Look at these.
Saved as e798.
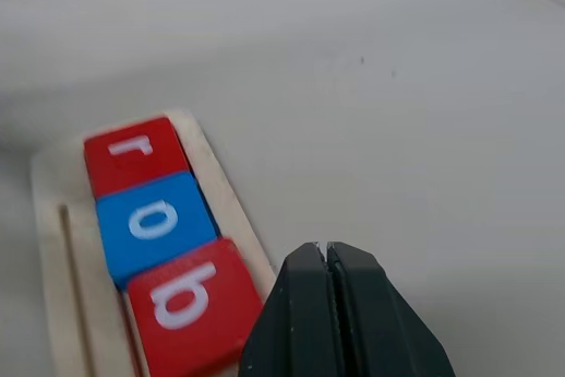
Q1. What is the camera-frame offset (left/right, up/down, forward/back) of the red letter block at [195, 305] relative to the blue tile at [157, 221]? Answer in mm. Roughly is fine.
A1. Right 15 millimetres, down 22 millimetres, back 19 millimetres.

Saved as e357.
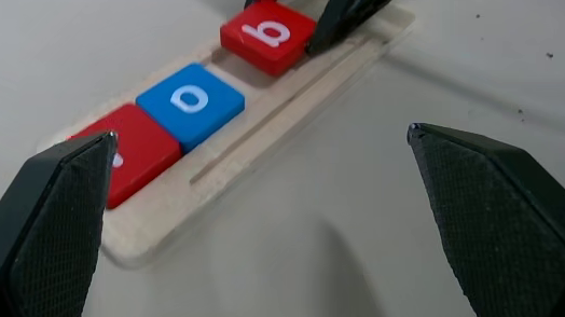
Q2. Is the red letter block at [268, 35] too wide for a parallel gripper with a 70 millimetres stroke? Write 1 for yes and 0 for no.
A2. 0

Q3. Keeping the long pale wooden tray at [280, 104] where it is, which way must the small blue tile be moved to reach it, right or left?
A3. Right.

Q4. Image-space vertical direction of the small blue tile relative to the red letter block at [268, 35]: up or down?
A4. Down.

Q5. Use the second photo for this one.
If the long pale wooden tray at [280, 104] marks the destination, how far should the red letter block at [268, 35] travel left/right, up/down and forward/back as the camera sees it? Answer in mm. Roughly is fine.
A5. Right 4 millimetres, down 29 millimetres, back 11 millimetres.

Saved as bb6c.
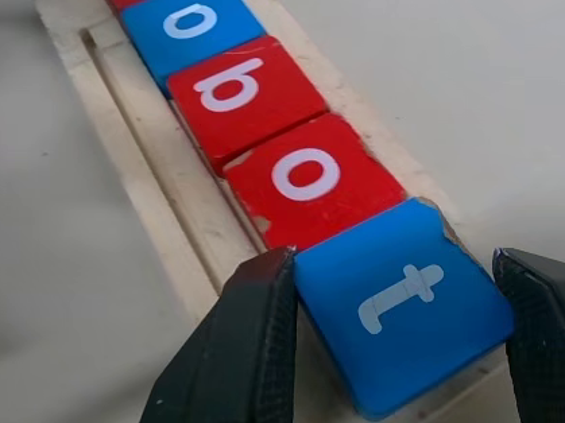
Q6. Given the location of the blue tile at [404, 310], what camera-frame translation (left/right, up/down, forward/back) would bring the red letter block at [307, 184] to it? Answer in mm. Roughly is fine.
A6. Right 19 millimetres, down 24 millimetres, back 23 millimetres.

